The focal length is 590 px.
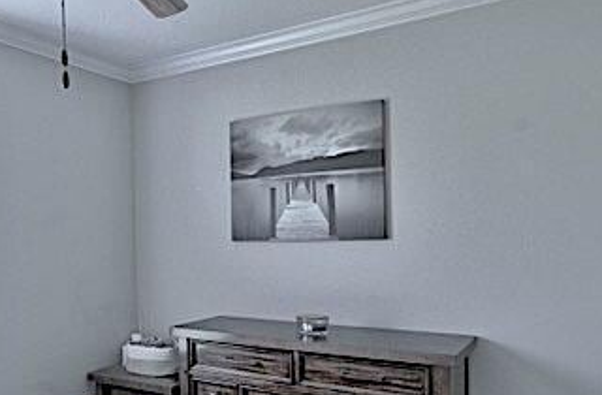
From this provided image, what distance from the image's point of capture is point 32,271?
10.6 feet

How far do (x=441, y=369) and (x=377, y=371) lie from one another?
0.93ft

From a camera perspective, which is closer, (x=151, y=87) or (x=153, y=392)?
(x=153, y=392)

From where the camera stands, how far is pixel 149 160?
12.8 ft

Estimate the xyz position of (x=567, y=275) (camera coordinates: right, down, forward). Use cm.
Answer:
(116, 35, 260)

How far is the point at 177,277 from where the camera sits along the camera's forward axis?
3.75 metres

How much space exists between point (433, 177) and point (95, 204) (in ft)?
6.85

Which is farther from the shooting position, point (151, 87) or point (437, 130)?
point (151, 87)

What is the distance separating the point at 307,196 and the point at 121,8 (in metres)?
1.35

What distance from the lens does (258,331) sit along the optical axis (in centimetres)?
297

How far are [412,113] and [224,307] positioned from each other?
1.59m

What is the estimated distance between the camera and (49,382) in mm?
3292

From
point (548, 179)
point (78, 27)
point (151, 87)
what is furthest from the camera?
point (151, 87)

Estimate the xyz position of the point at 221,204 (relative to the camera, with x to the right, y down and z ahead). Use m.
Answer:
(-0.50, 0.05, 3.60)

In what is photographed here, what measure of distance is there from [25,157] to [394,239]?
2076mm

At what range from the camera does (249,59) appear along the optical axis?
3.52 meters

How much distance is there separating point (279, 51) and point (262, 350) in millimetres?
1689

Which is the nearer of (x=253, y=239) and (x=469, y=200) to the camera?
(x=469, y=200)

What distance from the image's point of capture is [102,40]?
11.2ft

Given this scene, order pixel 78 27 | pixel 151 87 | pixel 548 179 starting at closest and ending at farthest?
pixel 548 179
pixel 78 27
pixel 151 87

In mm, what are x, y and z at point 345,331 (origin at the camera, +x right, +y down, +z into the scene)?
(221, 686, 2948)

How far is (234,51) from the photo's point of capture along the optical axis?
11.6 ft

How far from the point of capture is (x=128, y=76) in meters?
3.95
